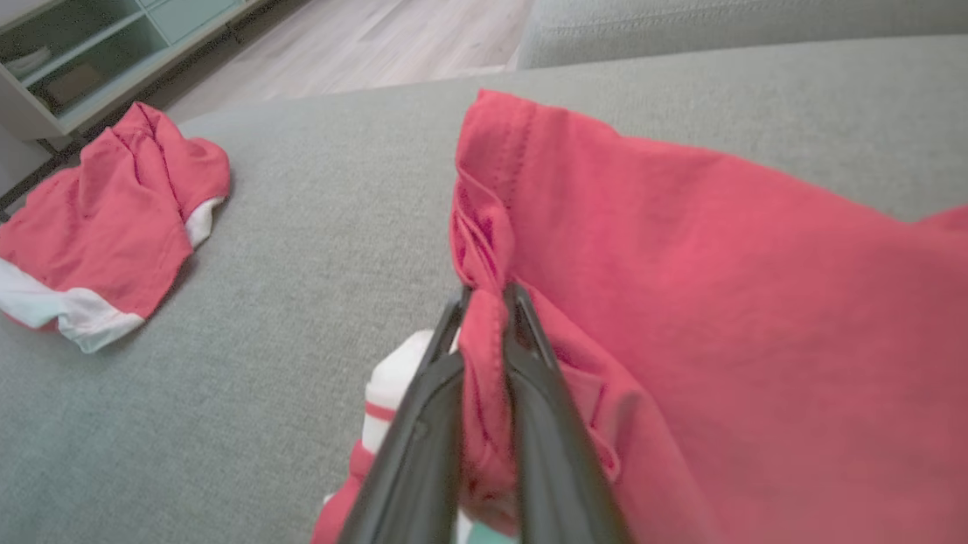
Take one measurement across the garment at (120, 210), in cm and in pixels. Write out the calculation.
Real size ~ 15.0 cm
Endpoints: (29, 326), (180, 134)
Apparent size = sqrt((180 - 29)**2 + (326 - 134)**2) = 244 px
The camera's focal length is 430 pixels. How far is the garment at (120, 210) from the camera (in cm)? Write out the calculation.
Depth = focal length * real size / apparent size = 430 * 15.0 / 244 = 26.4 cm
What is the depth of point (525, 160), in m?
0.115
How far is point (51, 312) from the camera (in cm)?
21.5
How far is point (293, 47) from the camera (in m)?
1.802
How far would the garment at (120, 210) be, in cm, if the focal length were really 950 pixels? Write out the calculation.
Depth = focal length * real size / apparent size = 950 * 15.0 / 244 = 58.4 cm
